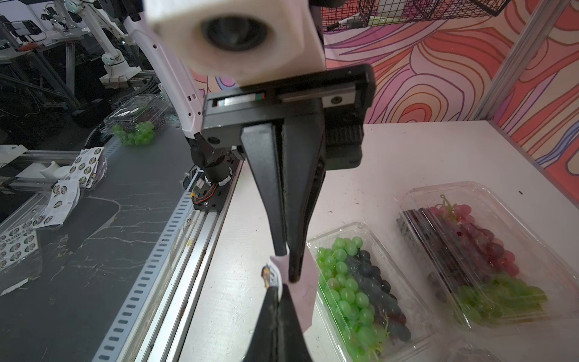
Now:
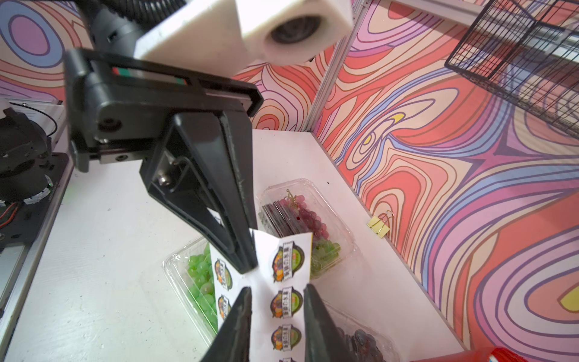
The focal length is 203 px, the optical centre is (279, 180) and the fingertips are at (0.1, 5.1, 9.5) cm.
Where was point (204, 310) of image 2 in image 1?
[330, 304]
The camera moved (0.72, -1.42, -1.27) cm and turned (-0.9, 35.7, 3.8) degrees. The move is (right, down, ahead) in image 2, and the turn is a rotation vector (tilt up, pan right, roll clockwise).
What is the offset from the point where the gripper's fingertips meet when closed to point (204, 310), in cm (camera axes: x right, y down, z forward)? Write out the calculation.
In image 1: (330, 304)
Lens distortion: small
Without the rotation = (330, 304) rotated by (0.9, -35.7, -3.8) degrees = (207, 304)
Disparity in y = 304 - 310 = -6 px, too small to triangulate
Depth: about 28.4 cm
Right of the camera: about -10.4 cm
Down from the camera: about 17.0 cm
From the fingertips = (right, down, depth) - fingertips = (-10.4, 17.0, 28.4) - (0.1, 5.1, 9.5) = (-10.5, 11.9, 18.9) cm
Between the fingers? no
